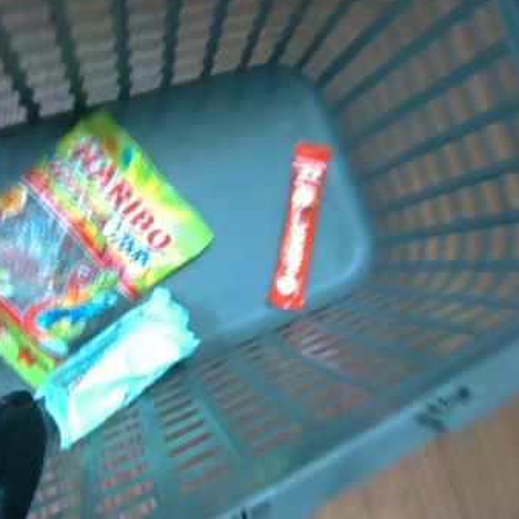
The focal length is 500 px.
fingertip-to-packet at pixel x=40, y=270 lateral offset: 19.2 cm to the left
approach-axis distance from the jaw tips to the packet at pixel x=40, y=270: 24.6 cm
